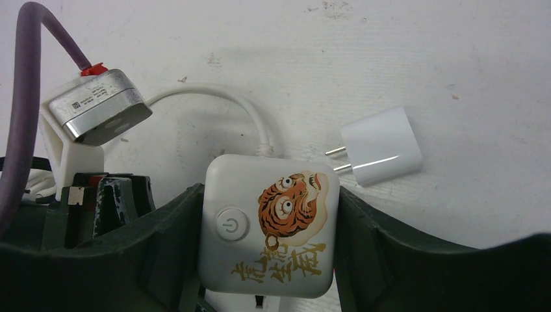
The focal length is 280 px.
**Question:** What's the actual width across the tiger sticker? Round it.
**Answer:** 3 cm

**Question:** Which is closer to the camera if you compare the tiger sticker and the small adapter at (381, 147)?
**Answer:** the tiger sticker

